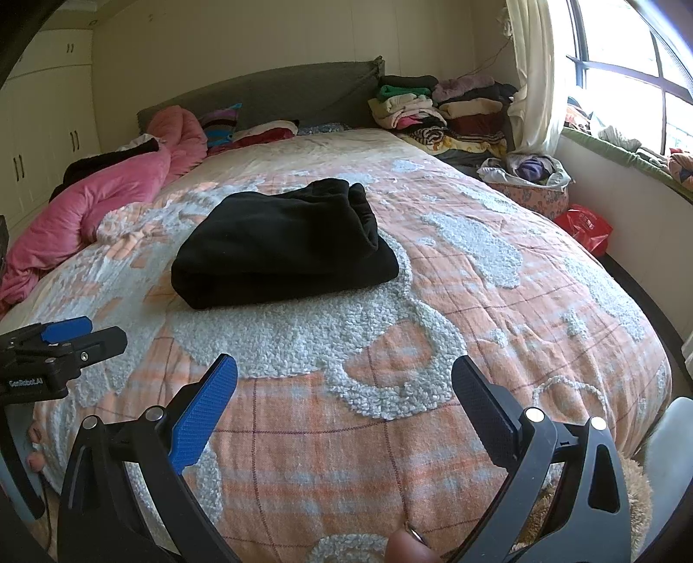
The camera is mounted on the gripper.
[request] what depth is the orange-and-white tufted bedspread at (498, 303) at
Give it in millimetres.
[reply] 207
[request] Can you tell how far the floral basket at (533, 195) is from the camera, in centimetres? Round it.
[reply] 106
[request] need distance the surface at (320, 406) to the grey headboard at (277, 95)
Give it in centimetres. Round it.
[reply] 217
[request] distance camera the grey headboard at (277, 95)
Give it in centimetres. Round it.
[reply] 162
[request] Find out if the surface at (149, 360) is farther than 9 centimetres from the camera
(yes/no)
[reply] Yes.
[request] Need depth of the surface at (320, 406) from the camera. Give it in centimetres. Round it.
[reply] 15
